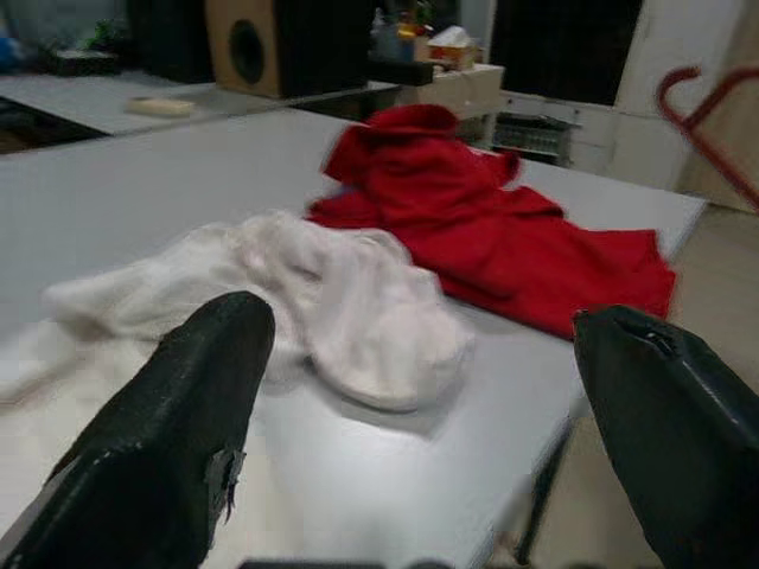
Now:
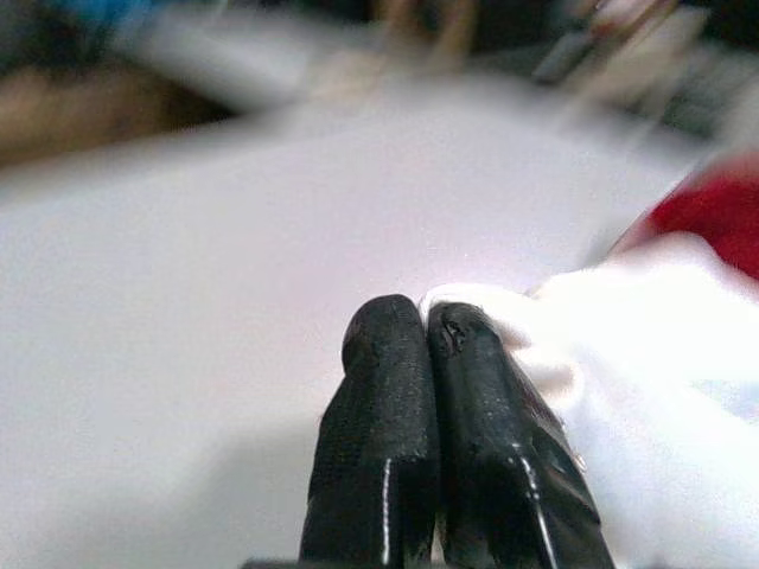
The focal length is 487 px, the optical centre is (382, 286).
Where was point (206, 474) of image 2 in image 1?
out of view
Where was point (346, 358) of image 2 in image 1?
on the gripper
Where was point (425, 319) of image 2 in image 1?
on the gripper
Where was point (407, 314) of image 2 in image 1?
on the gripper
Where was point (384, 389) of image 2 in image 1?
on the gripper
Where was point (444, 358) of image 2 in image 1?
on the gripper
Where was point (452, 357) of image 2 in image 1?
on the gripper
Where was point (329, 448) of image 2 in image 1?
on the gripper
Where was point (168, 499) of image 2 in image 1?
out of view
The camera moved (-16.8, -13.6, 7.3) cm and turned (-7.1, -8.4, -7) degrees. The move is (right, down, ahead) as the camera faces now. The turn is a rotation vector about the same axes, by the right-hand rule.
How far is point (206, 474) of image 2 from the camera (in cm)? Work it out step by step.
In image 1: out of view, so can't triangulate
Depth by eye ≈ 25.2 cm
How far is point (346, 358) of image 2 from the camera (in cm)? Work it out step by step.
In image 1: it moves with the camera, so can't triangulate
Depth by eye ≈ 7.8 cm
